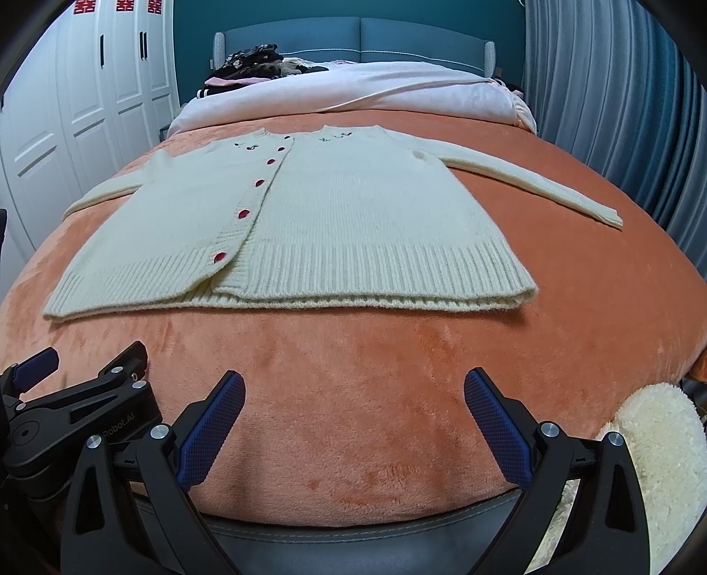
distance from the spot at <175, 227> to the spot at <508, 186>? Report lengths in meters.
0.461

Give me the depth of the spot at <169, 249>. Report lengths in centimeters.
21.4

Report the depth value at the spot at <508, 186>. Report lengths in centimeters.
35.7

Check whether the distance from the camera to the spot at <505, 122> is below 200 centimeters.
Yes.

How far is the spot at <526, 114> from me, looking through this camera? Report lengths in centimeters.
100.2

